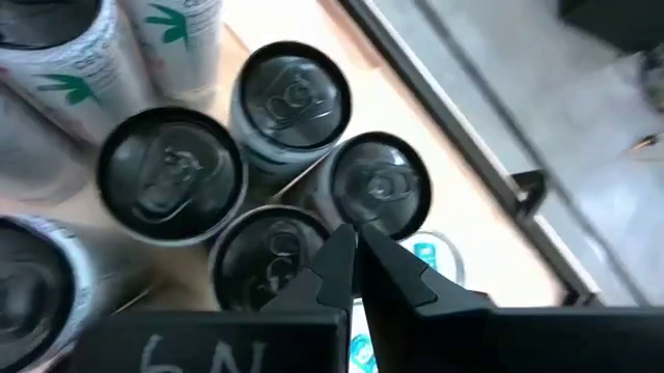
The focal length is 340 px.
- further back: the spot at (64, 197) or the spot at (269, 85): The spot at (64, 197)
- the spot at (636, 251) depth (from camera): 181.3 cm
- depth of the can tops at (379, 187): 16.1 cm
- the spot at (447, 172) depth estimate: 41.9 cm
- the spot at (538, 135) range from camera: 173.2 cm
